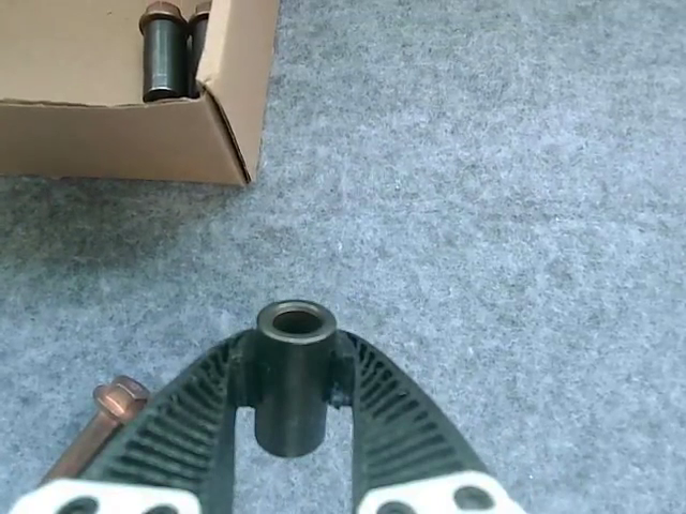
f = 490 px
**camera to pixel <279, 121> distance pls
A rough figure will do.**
About 21 cm.

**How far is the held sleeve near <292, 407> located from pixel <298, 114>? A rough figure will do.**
About 13 cm.

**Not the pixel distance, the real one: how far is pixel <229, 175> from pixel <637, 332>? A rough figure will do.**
About 16 cm.

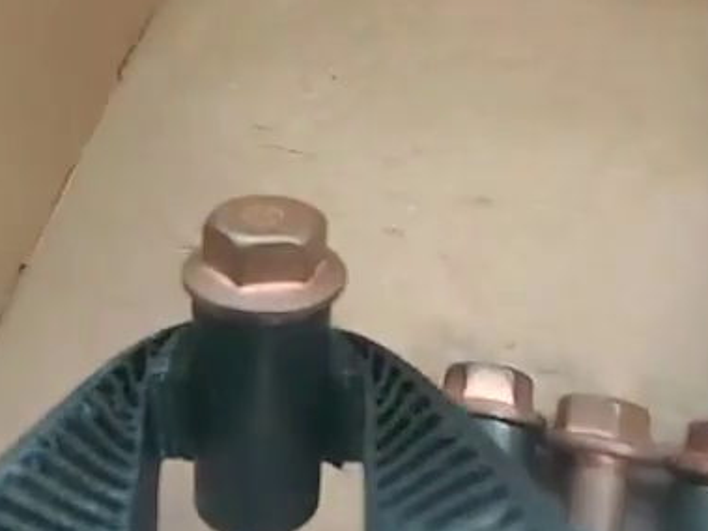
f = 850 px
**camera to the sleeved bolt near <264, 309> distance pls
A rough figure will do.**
About 11 cm.

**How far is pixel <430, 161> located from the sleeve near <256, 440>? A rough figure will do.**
About 11 cm.

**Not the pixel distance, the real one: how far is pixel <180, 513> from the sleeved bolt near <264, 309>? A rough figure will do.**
About 10 cm.

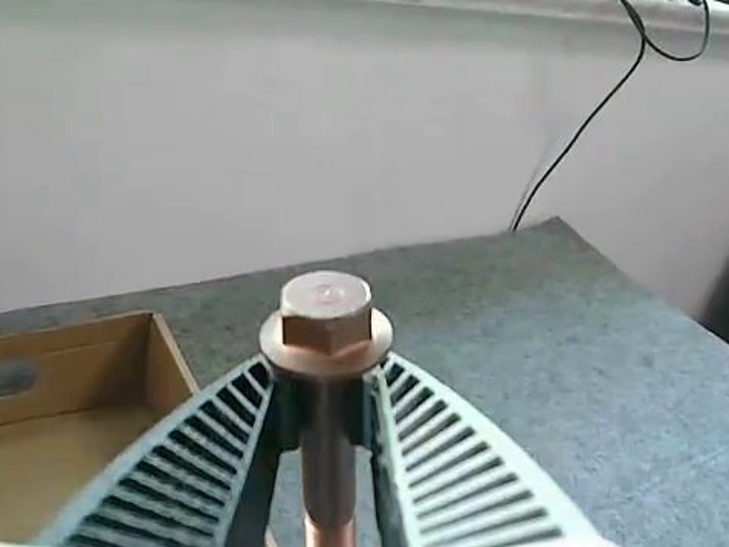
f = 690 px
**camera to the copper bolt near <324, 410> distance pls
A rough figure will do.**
About 12 cm.

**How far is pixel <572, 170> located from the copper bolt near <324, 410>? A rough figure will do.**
About 67 cm.

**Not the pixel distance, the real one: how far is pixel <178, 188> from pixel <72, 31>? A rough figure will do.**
About 13 cm.

